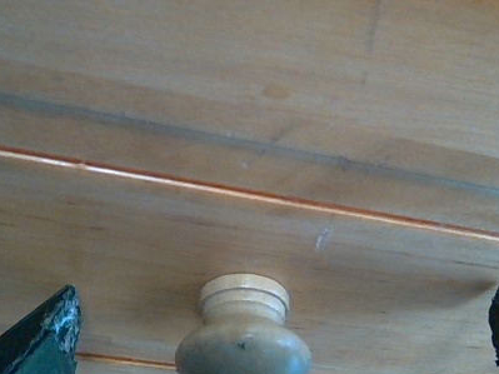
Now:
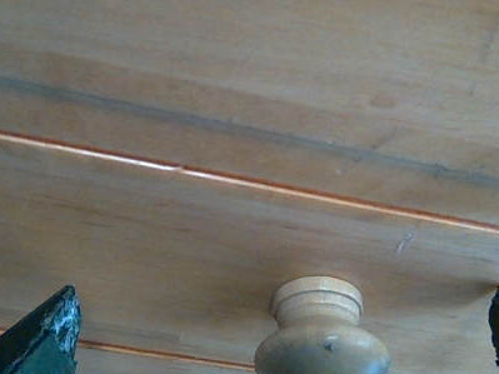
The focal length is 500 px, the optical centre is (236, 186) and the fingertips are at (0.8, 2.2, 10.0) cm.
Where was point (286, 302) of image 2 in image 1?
[209, 301]
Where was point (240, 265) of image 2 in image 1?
[161, 264]
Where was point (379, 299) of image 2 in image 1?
[307, 296]
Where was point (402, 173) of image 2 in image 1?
[308, 166]
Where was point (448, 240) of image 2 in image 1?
[365, 234]
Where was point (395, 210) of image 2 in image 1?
[308, 204]
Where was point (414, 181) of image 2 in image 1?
[322, 175]
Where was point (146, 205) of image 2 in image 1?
[54, 203]
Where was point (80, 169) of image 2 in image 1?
out of view
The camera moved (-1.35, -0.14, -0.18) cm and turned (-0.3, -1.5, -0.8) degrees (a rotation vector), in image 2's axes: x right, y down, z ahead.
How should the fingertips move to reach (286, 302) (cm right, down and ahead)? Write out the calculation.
In image 1: (209, 301)
Lens distortion: small
With the camera's turn undone = (209, 301) rotated by (0.3, 1.5, 0.8) degrees = (221, 298)
Parallax in x = 221 − 286 = -65 px
Pixels from centre = 221 − 236 = -15 px
Depth = (focal length × move right − pixels from centre × move ahead) ÷ parallax = (500 × (-1.35) − (-15) × (-0.18)) ÷ (-65) = (-675 − 2.7) ÷ (-65) = -677.7 ÷ (-65) = 10.4 cm
Right of the camera = (x − centre x) × depth ÷ focal length = (286 − 236) × 10.4 ÷ 500 = 1.0 cm
Down from the camera = (y − centre y) × depth ÷ focal length = (302 − 186) × 10.4 ÷ 500 = 2.4 cm
Offset = (right, down, depth) − fingertips = (1.0, 2.4, 10.4) − (0.8, 2.2, 10.0) = (0.2, 0.2, 0.4) cm
Is that point where the fingertips would close? yes
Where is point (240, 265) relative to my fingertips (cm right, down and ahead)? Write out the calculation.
In image 1: (161, 264)
Lens distortion: small
With the camera's turn undone = (161, 264) rotated by (0.3, 1.5, 0.8) degrees = (173, 260)
Parallax in x = 173 − 240 = -67 px
Pixels from centre = 173 − 236 = -63 px
Depth = (focal length × move right − pixels from centre × move ahead) ÷ parallax = (500 × (-1.35) − (-63) × (-0.18)) ÷ (-67) = (-675 − 11.34) ÷ (-67) = -686.34 ÷ (-67) = 10.2 cm
Right of the camera = (x − centre x) × depth ÷ focal length = (240 − 236) × 10.2 ÷ 500 = 0.1 cm
Down from the camera = (y − centre y) × depth ÷ focal length = (265 − 186) × 10.2 ÷ 500 = 1.6 cm
Offset = (right, down, depth) − fingertips = (0.1, 1.6, 10.2) − (0.8, 2.2, 10.0) = (-0.7, -0.6, 0.2) cm
Is that point where the fingertips would close? yes
